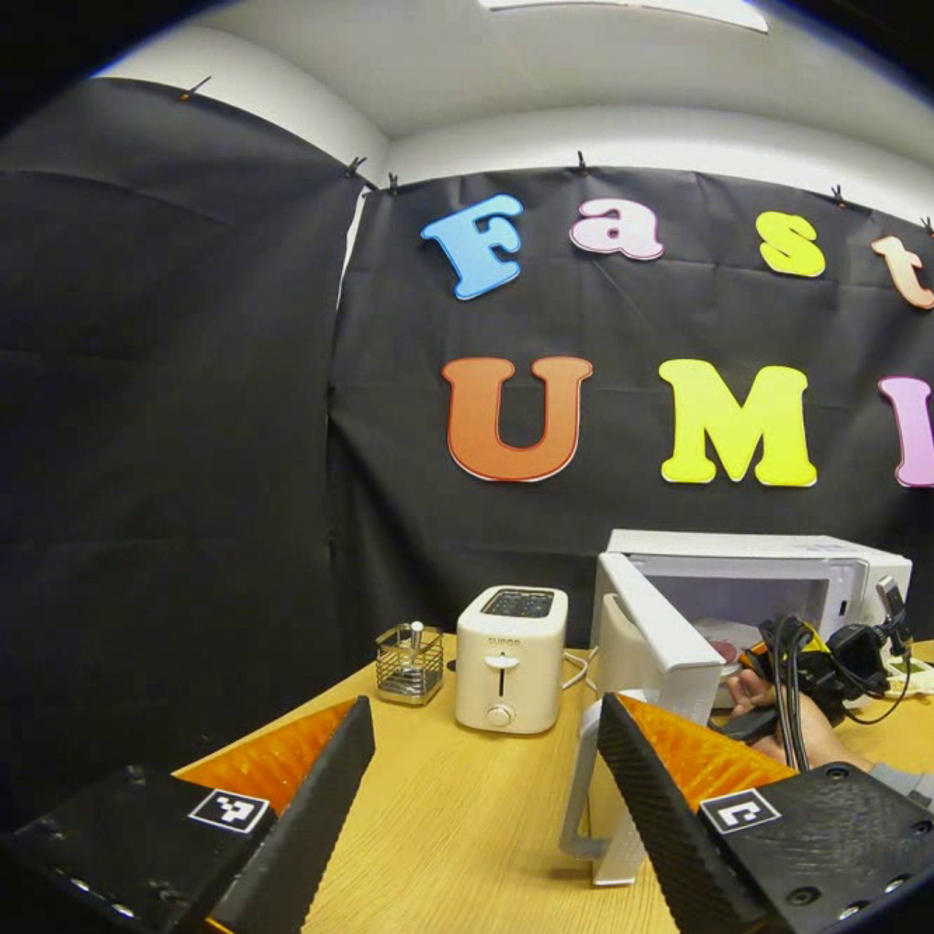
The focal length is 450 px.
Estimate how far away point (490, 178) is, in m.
0.880
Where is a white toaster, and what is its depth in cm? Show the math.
Location: (513, 619)
Opposite edges: (456, 655), (561, 663)
Size in the image = √((561 - 456)² + (663 - 655)²) = 105 px
Physical size ≈ 11.6 cm
Depth = focal length × physical size / size in the image = 450 × 11.6 / 105 = 49.7 cm
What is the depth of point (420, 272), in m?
0.915
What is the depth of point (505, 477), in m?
0.896
